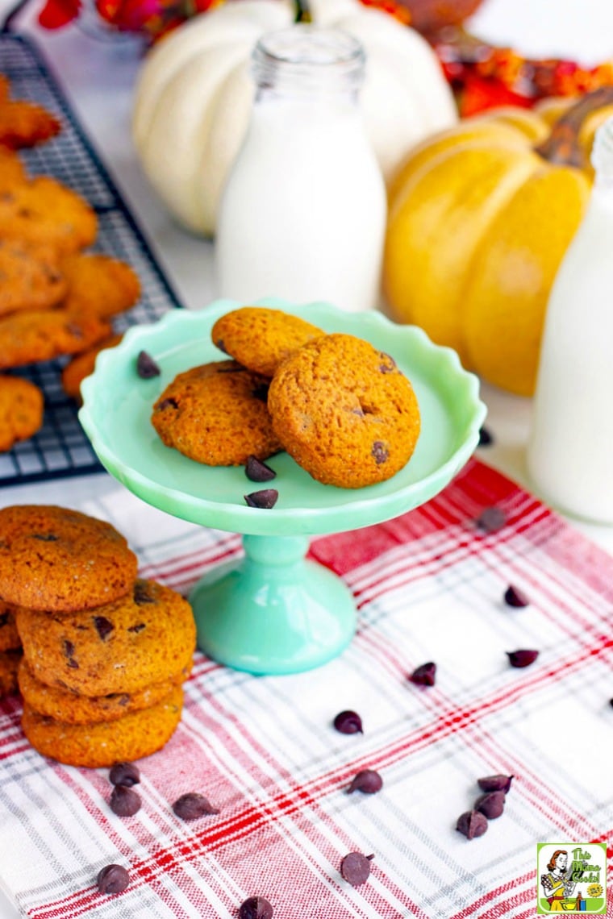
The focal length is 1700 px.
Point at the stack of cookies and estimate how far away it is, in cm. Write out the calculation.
Pixel: (293, 401)
Edge pixels: (166, 387), (419, 418)
Size in pixels = sqrt((419 - 166)^2 + (418 - 387)^2) = 255 px
Physical size ≈ 9.4 cm
Depth = focal length * physical size / size in pixels = 1700 * 9.4 / 255 = 62.7 cm
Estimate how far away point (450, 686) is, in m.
0.678
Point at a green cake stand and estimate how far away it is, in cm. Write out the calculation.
Pixel: (275, 538)
Edge pixels: (81, 422), (427, 500)
Size in pixels = sqrt((427 - 81)^2 + (500 - 422)^2) = 355 px
Physical size ≈ 14.1 cm
Depth = focal length * physical size / size in pixels = 1700 * 14.1 / 355 = 67.5 cm
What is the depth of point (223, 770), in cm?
63.9
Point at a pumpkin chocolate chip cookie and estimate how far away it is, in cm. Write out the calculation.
Pixel: (111, 642)
Edge pixels: (25, 655), (193, 631)
Size in pixels = sqrt((193 - 25)^2 + (655 - 631)^2) = 170 px
Physical size ≈ 6.2 cm
Depth = focal length * physical size / size in pixels = 1700 * 6.2 / 170 = 62.0 cm
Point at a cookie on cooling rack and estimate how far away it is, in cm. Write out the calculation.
Pixel: (98, 284)
Edge pixels: (64, 276), (139, 294)
Size in pixels = sqrt((139 - 64)^2 + (294 - 276)^2) = 77 px
Physical size ≈ 3.7 cm
Depth = focal length * physical size / size in pixels = 1700 * 3.7 / 77 = 81.7 cm
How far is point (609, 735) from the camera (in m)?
0.661
